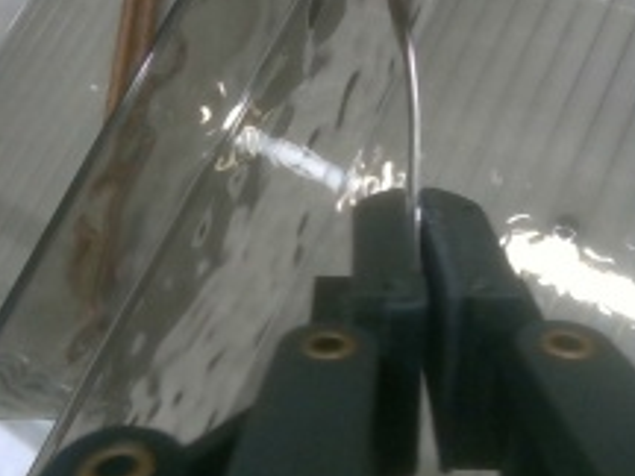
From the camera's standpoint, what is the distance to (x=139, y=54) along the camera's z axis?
0.864 ft

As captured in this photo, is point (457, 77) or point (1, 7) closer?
point (457, 77)

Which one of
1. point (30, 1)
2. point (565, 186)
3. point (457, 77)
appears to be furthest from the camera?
point (30, 1)

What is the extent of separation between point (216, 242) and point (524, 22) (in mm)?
135

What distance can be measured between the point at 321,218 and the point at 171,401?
76 mm

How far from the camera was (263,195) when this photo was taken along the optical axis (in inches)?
7.06

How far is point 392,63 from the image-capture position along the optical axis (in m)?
0.219

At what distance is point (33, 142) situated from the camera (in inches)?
10.75

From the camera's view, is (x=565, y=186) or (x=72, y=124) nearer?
(x=565, y=186)

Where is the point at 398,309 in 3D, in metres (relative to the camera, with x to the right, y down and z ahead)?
(0.010, 0.009, 0.077)

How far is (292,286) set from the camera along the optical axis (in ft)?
0.716

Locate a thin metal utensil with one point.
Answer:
(410,110)

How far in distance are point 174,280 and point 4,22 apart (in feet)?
0.663

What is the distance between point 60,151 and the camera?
268 mm

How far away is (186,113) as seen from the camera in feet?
0.611

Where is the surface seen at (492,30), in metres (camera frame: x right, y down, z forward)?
(0.063, -0.074, 0.220)

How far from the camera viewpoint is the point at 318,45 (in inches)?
6.79

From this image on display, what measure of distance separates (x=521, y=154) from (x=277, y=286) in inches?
3.60
